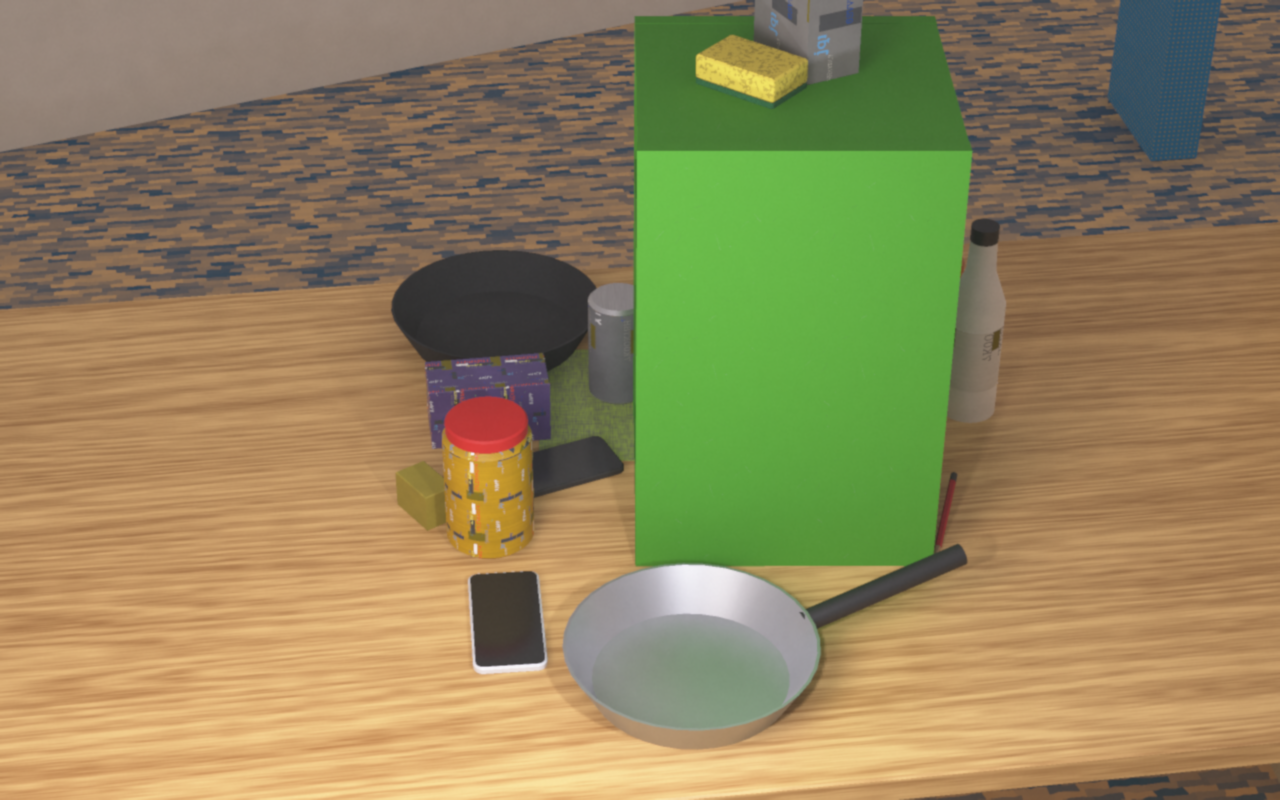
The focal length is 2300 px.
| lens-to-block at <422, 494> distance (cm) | 233 |
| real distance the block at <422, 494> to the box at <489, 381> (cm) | 17 |
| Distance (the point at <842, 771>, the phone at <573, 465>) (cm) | 52 |
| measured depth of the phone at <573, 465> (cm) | 243 |
